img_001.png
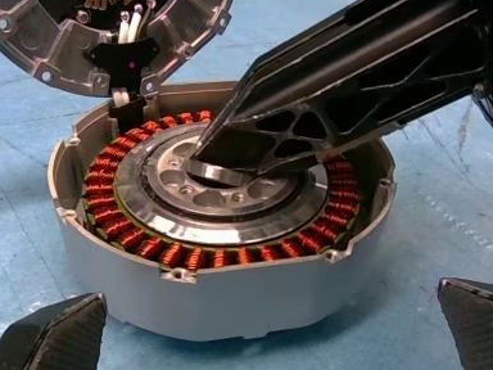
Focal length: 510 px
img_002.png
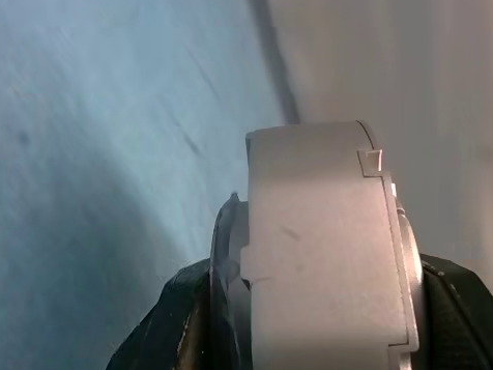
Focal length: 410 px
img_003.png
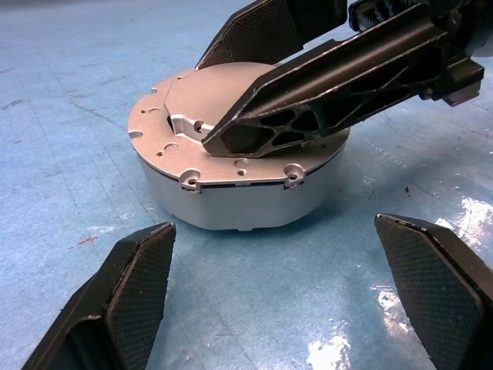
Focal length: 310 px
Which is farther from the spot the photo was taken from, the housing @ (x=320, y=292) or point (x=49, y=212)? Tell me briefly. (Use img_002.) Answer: Point (x=49, y=212) is more distant.
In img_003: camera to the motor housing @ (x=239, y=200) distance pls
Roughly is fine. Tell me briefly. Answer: It's roughly 11 cm from the lens.
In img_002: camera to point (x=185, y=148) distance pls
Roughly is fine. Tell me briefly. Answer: It's 20 cm away.
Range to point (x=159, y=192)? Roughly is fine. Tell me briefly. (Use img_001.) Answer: Point (x=159, y=192) sits about 13 cm away.
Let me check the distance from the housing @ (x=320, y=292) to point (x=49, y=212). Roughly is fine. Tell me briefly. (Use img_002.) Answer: Roughly 8 cm in a straight line.
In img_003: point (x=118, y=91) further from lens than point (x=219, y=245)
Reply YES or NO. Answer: YES
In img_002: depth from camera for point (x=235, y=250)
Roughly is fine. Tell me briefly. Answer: Roughly 8 cm.
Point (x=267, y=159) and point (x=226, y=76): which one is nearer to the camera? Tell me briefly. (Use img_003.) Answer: That would be point (x=267, y=159).
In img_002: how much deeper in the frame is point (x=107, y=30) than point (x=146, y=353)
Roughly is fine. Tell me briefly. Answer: Around 9 cm, I think.
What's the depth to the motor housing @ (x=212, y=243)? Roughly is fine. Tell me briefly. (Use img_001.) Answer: 12 cm, roughly.
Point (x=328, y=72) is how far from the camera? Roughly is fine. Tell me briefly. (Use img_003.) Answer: The depth is 8 cm.
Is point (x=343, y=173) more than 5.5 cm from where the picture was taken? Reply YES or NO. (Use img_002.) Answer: YES
